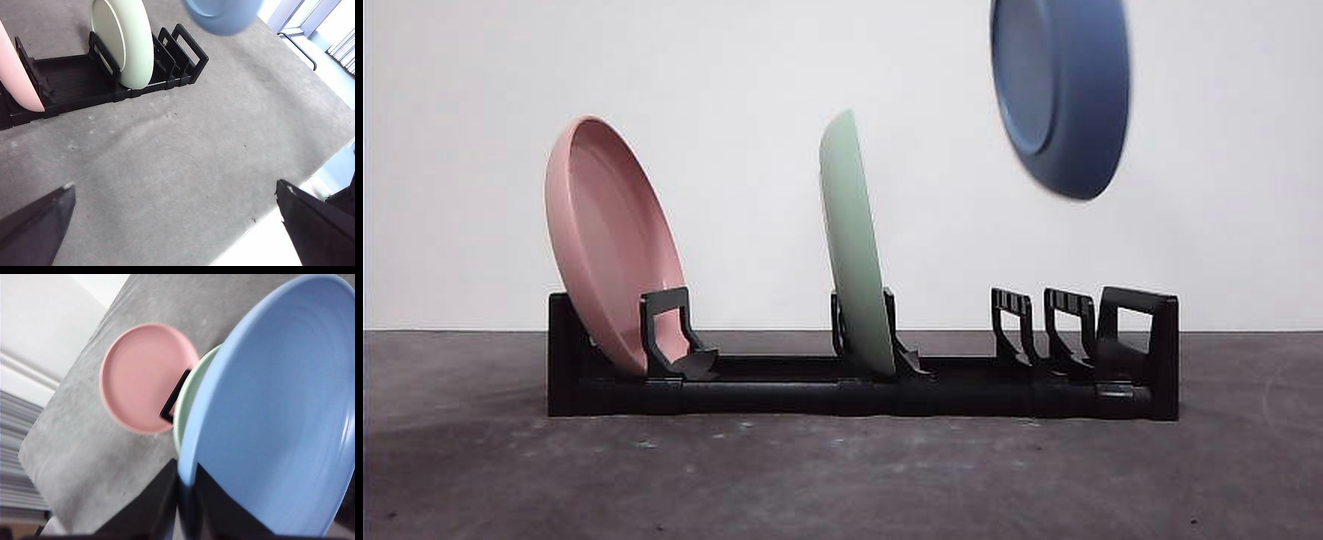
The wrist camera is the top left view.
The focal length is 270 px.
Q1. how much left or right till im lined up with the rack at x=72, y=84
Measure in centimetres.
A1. 19.2 centimetres to the left

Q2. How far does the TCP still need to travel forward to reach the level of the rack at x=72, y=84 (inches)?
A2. about 15.0 inches

